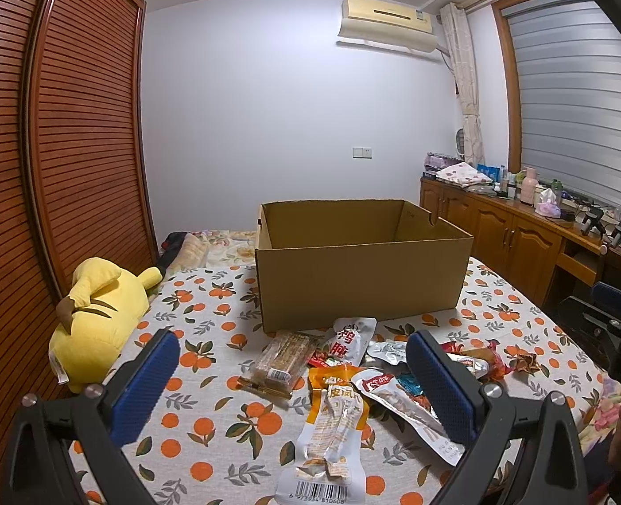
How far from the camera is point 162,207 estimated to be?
2.06 metres

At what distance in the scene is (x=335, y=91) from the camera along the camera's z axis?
1.93m

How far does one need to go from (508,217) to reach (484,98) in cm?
115.4

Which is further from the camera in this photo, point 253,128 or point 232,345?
point 253,128

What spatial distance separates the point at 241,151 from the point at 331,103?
833mm

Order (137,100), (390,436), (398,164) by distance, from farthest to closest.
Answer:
(398,164), (137,100), (390,436)

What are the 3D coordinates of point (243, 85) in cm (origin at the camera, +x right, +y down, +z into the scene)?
(-50.3, -131.2, 180.0)

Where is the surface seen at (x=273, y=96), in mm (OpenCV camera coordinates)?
(-271, -1225, 1876)

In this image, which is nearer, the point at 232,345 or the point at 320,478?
the point at 320,478

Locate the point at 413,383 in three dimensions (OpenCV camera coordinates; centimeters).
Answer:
(10.9, 13.6, 24.7)

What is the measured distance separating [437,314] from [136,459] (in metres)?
0.43

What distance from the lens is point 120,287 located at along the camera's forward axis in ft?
1.84

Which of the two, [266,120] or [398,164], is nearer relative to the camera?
[266,120]

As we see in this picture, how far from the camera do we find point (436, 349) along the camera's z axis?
0.292ft

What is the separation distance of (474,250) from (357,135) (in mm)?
1288

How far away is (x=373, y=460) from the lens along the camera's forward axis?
0.593 ft

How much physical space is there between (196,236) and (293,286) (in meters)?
1.13

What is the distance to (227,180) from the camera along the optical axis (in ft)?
6.81

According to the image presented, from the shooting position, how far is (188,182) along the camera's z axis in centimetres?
202.4

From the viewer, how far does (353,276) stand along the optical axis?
0.33 m

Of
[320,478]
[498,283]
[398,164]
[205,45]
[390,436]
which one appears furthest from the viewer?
[398,164]

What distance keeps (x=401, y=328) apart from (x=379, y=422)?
159 millimetres

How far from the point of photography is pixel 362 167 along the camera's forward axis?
2.21m
